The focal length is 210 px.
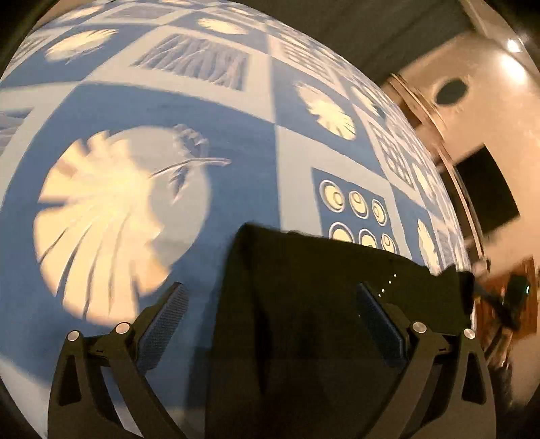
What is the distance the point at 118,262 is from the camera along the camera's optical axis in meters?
0.093

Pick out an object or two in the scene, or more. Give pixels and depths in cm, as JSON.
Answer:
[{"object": "black pants", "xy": [324, 304], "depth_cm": 14.4}, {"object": "blue patterned bed", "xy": [236, 135], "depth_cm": 17.6}]

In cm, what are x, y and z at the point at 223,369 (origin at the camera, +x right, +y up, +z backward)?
(-2.6, -8.1, -9.3)

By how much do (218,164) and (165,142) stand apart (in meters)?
0.047

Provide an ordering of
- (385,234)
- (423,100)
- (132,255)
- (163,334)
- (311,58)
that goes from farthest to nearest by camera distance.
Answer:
(423,100)
(311,58)
(385,234)
(132,255)
(163,334)

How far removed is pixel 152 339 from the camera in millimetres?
63

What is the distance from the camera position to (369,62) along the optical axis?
1903 mm

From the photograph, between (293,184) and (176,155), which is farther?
(293,184)

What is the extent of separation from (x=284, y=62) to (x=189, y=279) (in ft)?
1.427

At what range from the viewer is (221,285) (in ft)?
0.396

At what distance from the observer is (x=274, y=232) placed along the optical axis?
0.151 m

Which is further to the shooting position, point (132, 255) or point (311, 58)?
point (311, 58)

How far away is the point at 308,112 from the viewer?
0.888 feet

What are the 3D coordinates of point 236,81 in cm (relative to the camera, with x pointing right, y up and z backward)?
(-4.3, 18.3, -21.5)

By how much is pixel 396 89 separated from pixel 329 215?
297.1cm

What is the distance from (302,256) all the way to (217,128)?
0.132 m

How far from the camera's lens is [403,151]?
1.692 ft

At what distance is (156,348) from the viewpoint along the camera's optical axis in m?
0.065
